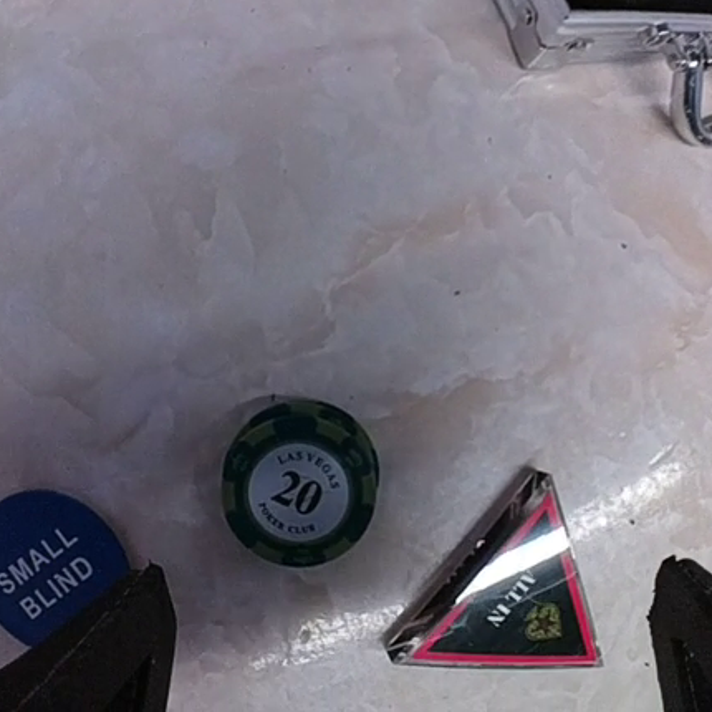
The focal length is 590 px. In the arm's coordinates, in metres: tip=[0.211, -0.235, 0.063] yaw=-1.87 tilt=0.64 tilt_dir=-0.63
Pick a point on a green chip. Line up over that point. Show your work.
Green chip: at (298, 487)
Where the gripper would land: (362, 540)
Offset right in the picture ≈ -0.016 m
Offset up in the picture ≈ 0.014 m
Picture right, in the arm's axes = (cos(yaw), sin(yaw)) = (cos(-1.87), sin(-1.87)) = (-0.295, -0.956)
Picture up, in the arm's axes = (-sin(yaw), cos(yaw)) = (0.956, -0.295)
Move = offset right × picture right + offset up × picture up = -0.016 × (-0.295, -0.956) + 0.014 × (0.956, -0.295) = (0.018, 0.011) m
Target = tip + move = (0.211, -0.235) + (0.018, 0.011) = (0.229, -0.224) m
Distance to move = √(0.018² + 0.011²) = 0.021 m
Lined up before moving (within 0.02 m)? 0.021 ≥ 0.02, so no
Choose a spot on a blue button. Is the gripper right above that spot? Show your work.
Blue button: at (48, 555)
Where the gripper would land: (362, 540)
Offset right in the picture ≈ -0.087 m
Offset up in the picture ≈ -0.008 m
Picture right, in the arm's axes = (cos(yaw), sin(yaw)) = (cos(-1.87), sin(-1.87)) = (-0.295, -0.956)
Picture up, in the arm's axes = (-sin(yaw), cos(yaw)) = (0.956, -0.295)
Move = offset right × picture right + offset up × picture up = -0.087 × (-0.295, -0.956) + (-0.008) × (0.956, -0.295) = (0.018, 0.086) m
Target = tip + move = (0.211, -0.235) + (0.018, 0.086) = (0.229, -0.149) m
Distance to move = √(0.018² + 0.086²) = 0.088 m
Lined up (within 0.02 m)? 0.088 ≥ 0.02, so no
